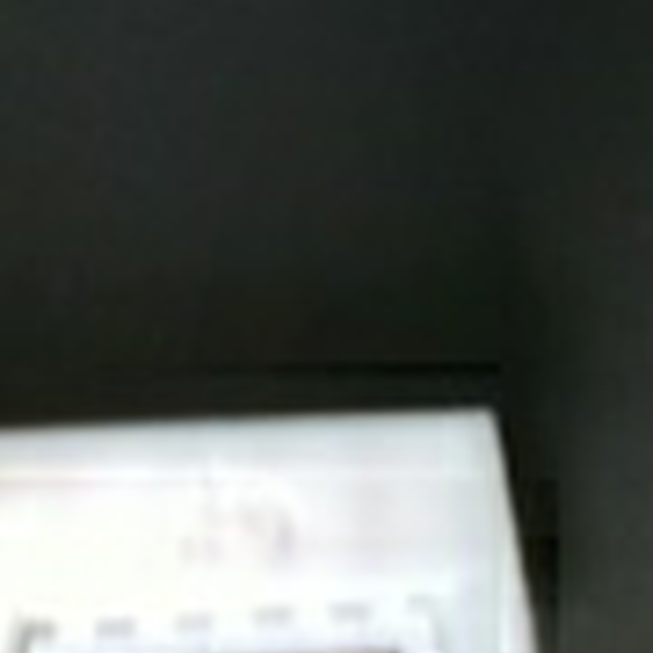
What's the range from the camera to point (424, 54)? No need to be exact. Approximately 9 centimeters
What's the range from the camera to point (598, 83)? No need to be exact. Approximately 9 centimeters
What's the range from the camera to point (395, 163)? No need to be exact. Approximately 9 centimeters
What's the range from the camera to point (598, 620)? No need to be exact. Approximately 10 centimeters
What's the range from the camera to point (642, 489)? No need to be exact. Approximately 9 centimeters
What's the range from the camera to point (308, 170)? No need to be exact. Approximately 9 centimeters
